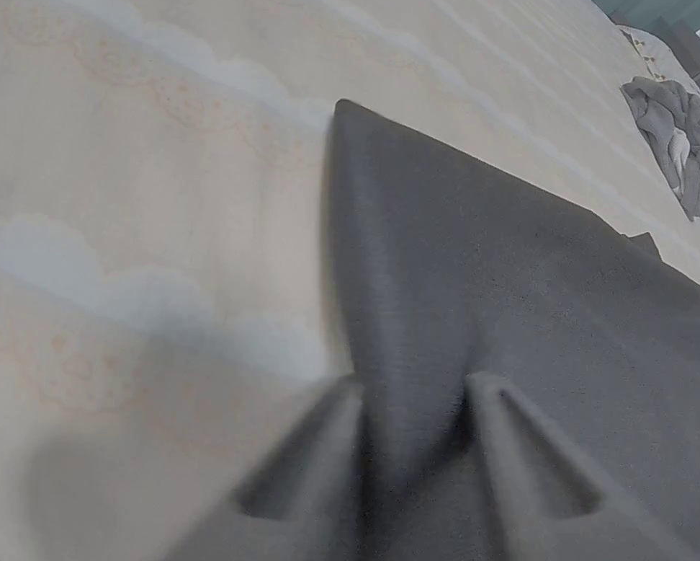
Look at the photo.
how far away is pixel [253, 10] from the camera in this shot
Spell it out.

twelve centimetres

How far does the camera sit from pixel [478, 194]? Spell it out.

thirteen centimetres

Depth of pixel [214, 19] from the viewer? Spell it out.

eleven centimetres

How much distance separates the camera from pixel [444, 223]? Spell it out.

twelve centimetres

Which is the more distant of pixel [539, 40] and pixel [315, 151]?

pixel [539, 40]

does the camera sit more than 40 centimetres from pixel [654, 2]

yes

